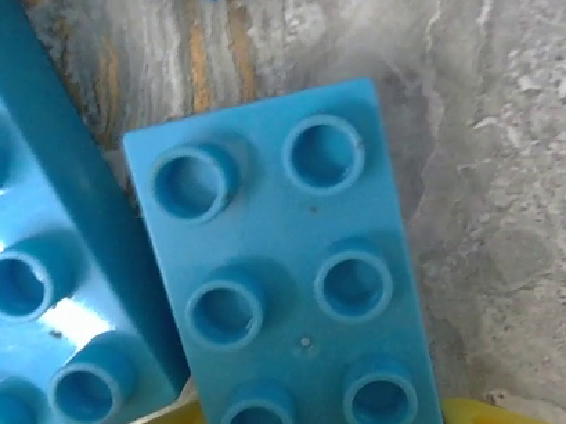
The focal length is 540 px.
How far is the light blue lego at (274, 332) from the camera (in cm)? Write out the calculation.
Real size ≈ 3.0 cm
Endpoints: (186, 350), (417, 303)
Apparent size = sqrt((417 - 186)^2 + (350 - 303)^2) = 236 px
Distance from the camera = focal length * real size / apparent size = 540 * 3.0 / 236 = 6.9 cm
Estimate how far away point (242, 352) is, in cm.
7.0
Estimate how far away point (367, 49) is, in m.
0.082
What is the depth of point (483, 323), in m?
0.091
